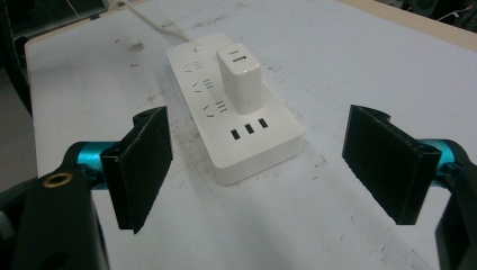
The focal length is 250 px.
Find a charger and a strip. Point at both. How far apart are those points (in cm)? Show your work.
Charger: pixel (241, 80), depth ≈ 20.5 cm
Strip: pixel (224, 146), depth ≈ 21.3 cm
Gap in the image plane ≈ 5.8 cm
Depth gap = 21.3 - 20.5 = 0.8 cm
Distance = √(gap in the image plane² + depth gap²) = √(5.8² + 0.8²) = 5.9 cm
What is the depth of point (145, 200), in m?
0.087
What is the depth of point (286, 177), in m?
0.220
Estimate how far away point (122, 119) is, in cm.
29.6
